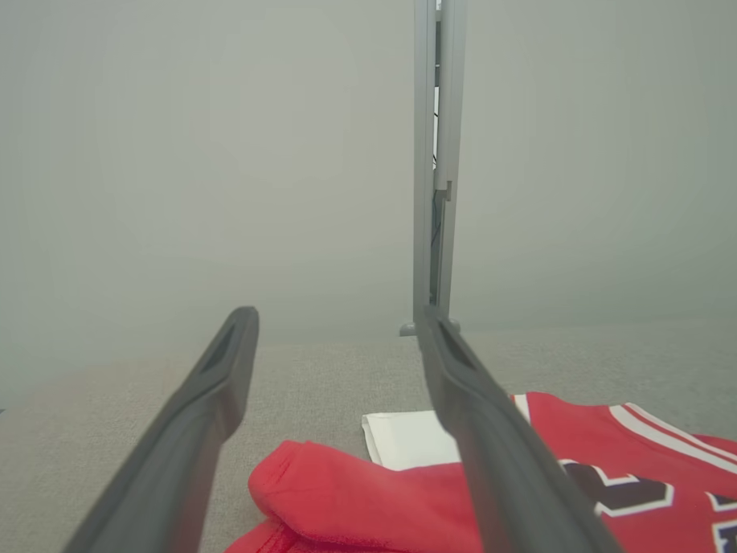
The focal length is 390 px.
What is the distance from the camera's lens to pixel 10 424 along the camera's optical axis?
0.343 metres

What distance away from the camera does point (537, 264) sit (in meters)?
0.746

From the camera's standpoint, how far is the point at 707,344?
0.424 metres

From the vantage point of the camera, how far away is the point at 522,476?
61 mm

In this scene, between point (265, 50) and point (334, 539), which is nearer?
point (334, 539)

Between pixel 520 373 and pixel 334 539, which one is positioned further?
pixel 520 373

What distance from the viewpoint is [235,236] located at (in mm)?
689

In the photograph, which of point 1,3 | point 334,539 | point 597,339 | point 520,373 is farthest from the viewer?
point 1,3

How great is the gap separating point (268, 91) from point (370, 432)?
0.540m

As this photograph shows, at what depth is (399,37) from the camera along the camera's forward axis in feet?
1.959

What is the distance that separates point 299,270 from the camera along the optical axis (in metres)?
0.718

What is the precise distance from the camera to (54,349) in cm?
75.3

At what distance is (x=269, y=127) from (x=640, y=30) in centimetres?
59.0

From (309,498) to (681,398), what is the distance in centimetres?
32.0

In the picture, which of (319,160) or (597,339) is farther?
(319,160)

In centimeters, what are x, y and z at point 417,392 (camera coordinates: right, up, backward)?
(4.4, -10.5, -35.3)

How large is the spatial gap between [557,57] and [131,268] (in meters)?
0.803

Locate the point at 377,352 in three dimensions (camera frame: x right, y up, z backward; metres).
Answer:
(0.009, -0.085, -0.433)

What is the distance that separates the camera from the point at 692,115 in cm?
66.4

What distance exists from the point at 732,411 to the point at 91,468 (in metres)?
0.506

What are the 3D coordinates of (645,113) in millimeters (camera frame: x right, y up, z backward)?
(450, 264, -660)

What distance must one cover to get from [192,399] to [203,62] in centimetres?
66.5

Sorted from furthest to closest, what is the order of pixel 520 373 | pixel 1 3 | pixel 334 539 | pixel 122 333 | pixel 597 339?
1. pixel 122 333
2. pixel 1 3
3. pixel 597 339
4. pixel 520 373
5. pixel 334 539
